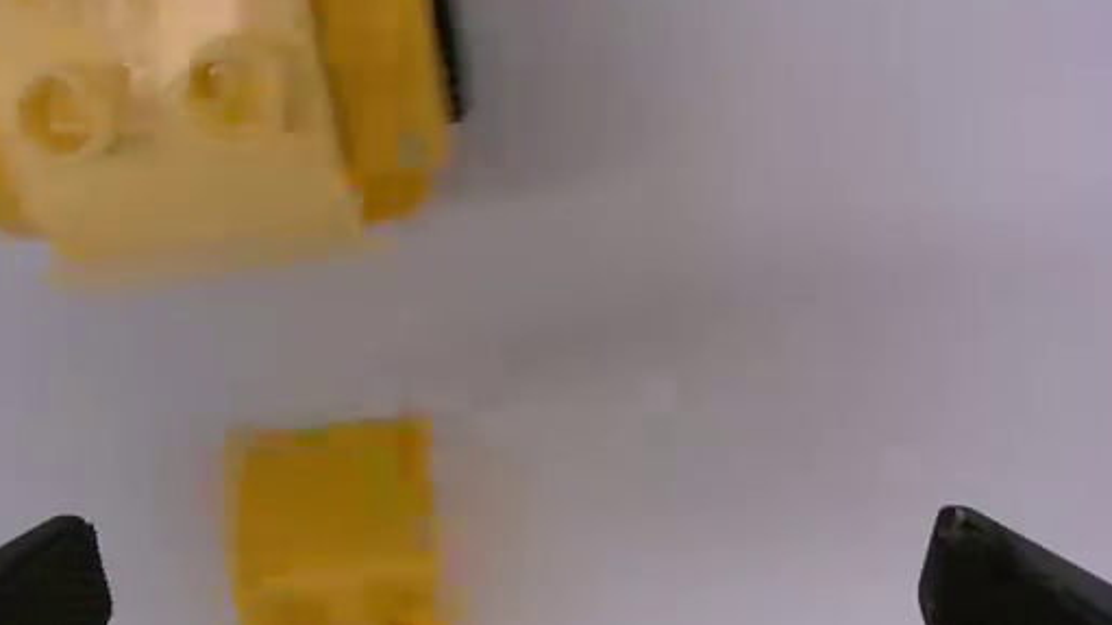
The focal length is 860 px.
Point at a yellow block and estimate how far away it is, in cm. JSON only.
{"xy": [336, 586], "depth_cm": 11.5}
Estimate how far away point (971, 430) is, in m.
0.145
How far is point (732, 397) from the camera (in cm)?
13.7
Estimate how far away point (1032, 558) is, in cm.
7.7
